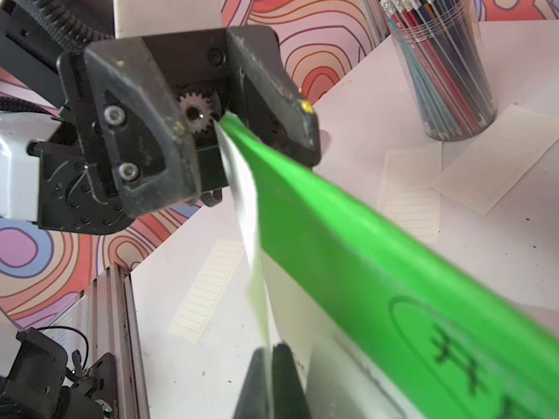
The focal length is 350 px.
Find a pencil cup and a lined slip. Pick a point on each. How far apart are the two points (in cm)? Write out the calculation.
Pencil cup: at (440, 45), depth ≈ 36.4 cm
Lined slip: at (509, 147), depth ≈ 38.4 cm
Difference across the image ≈ 13.1 cm
Depth difference = 38.4 - 36.4 = 2.0 cm
Total distance = √(difference across the image² + depth difference²) = √(13.1² + 2.0²) = 13.3 cm
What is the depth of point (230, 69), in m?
0.168
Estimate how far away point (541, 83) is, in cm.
42.3
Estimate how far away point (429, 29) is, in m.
0.354
